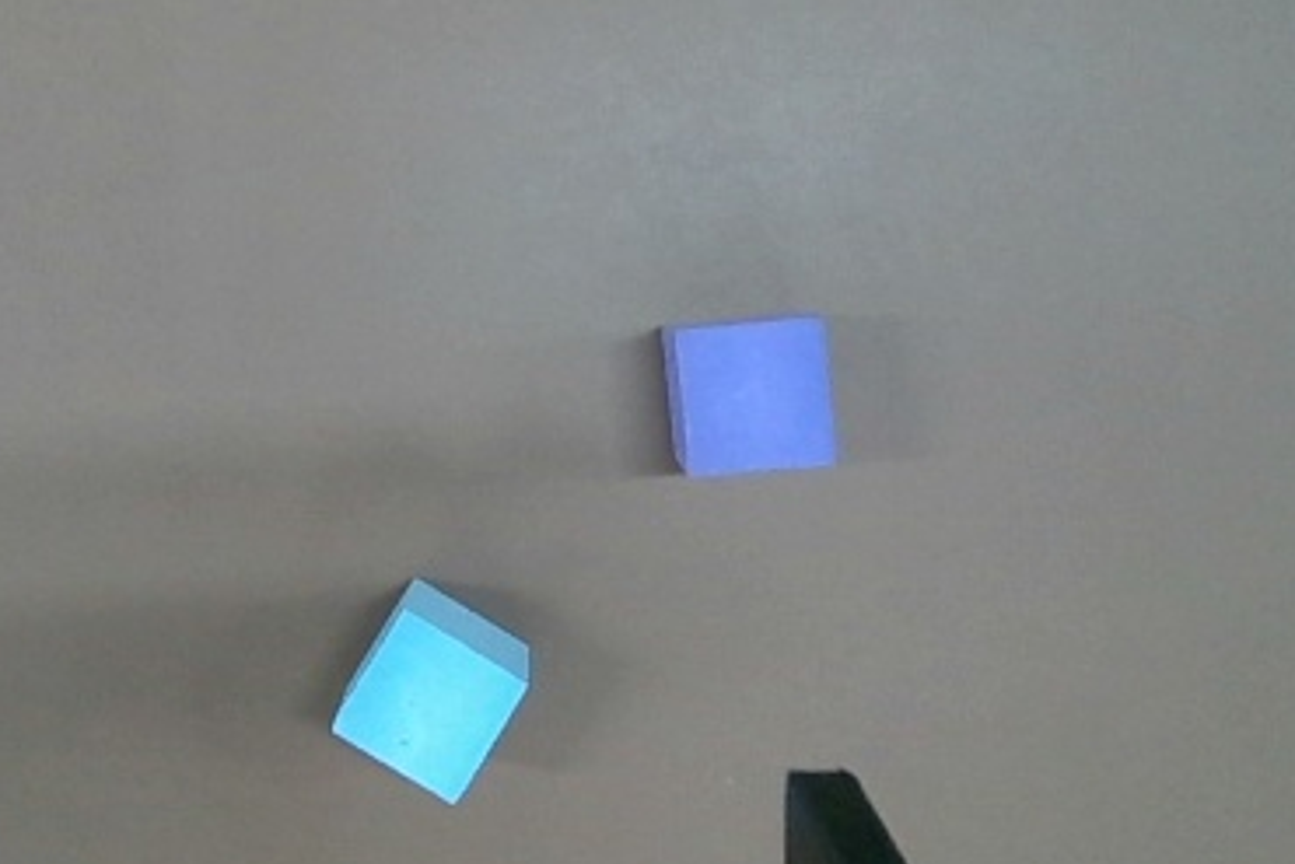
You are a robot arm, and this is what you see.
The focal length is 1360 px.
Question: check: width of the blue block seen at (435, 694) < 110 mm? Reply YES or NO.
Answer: YES

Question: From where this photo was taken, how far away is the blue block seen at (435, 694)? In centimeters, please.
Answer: Somewhere near 54.8 cm.

